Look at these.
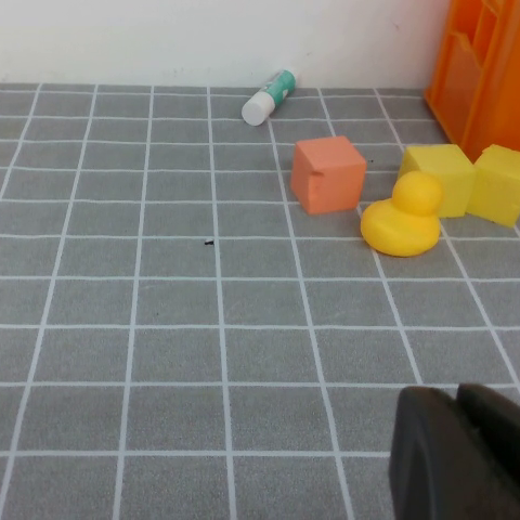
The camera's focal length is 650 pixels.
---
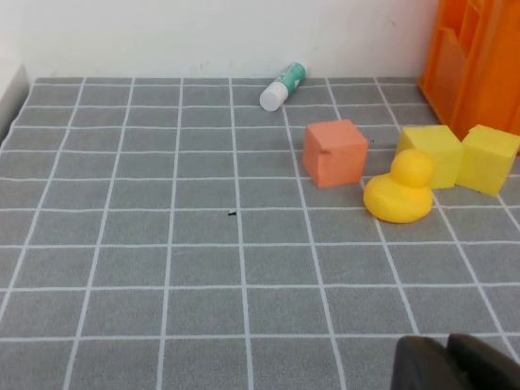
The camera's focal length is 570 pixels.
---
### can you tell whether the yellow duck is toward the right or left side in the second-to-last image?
right

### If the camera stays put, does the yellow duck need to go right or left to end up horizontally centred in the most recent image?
left

